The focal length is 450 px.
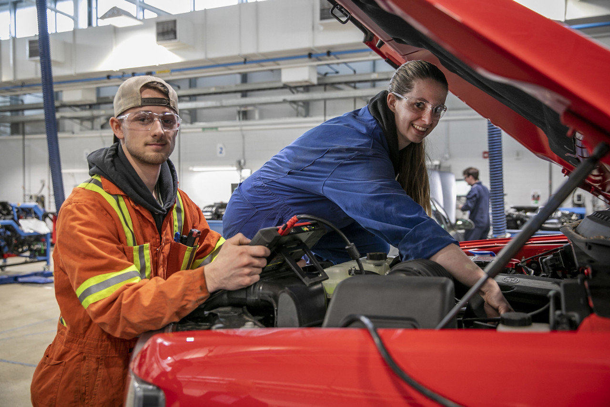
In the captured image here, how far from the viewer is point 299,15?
6.90 meters

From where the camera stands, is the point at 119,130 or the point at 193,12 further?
the point at 193,12

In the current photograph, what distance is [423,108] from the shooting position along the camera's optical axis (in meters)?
1.48

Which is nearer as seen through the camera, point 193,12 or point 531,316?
point 531,316

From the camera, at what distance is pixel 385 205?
1.30m

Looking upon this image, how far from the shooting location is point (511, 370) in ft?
2.11

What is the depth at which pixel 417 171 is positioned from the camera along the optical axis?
6.10 feet

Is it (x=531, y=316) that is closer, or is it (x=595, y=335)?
(x=595, y=335)

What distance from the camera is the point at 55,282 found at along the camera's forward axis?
1.33 metres

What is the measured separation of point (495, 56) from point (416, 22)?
17cm

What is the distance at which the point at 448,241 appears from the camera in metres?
1.22

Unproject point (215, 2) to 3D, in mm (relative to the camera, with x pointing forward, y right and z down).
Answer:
(8898, -1765, -3951)

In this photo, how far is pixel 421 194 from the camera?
1891mm

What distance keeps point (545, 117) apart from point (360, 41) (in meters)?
5.92

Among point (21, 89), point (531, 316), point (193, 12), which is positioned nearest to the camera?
point (531, 316)

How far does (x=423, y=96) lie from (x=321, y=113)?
10071 mm

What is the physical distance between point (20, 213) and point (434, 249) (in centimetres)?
804

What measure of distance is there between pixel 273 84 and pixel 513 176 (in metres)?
5.65

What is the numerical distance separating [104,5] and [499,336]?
12026 mm

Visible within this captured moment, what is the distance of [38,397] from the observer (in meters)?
1.30

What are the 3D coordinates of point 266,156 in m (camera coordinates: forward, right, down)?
(11.59, -0.98, -1.21)

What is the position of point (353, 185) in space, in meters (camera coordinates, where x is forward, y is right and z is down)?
(1.42, 0.15, -0.06)

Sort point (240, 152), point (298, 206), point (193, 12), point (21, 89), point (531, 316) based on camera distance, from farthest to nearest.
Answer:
point (240, 152) > point (21, 89) > point (193, 12) > point (298, 206) > point (531, 316)
